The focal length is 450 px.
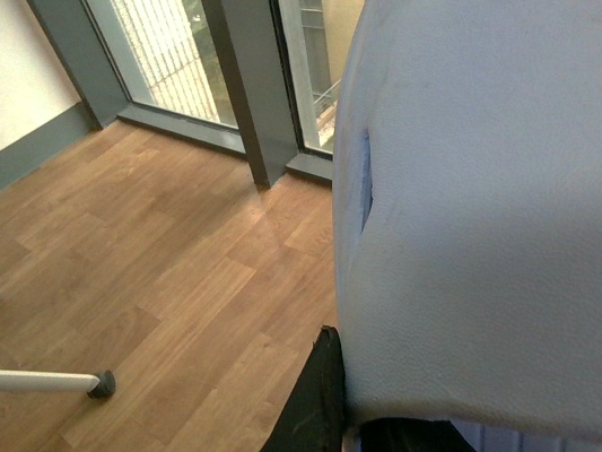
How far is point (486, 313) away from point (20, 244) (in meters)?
1.415

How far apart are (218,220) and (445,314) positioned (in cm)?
114.3

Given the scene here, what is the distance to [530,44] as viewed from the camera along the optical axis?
0.291 feet

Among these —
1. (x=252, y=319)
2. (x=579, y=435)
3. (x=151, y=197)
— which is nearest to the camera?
(x=579, y=435)

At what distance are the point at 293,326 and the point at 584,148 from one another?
0.851m

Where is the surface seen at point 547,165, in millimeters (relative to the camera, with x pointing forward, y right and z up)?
(71, 39, 10)

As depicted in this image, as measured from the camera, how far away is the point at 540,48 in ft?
0.287

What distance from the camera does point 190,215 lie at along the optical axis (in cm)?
122.0

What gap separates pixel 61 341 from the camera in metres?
0.962

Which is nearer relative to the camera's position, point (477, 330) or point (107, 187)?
point (477, 330)

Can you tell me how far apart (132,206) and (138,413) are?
0.651m

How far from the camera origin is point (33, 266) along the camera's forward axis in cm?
115.7

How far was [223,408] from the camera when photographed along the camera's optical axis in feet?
2.576

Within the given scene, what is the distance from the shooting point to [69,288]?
1077 millimetres

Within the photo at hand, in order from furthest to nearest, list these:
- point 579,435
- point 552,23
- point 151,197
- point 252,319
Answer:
point 151,197 → point 252,319 → point 552,23 → point 579,435

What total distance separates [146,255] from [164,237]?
70 mm

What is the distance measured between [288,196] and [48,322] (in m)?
0.651

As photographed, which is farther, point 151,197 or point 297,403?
point 151,197

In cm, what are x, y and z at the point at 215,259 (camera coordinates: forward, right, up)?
(107.8, -20.5, -8.0)

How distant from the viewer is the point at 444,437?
6.4cm

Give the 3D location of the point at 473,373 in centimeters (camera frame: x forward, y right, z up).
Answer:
(6.6, 2.6, -2.2)

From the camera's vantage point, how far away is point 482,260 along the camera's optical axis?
0.068 m

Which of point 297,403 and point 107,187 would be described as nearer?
point 297,403
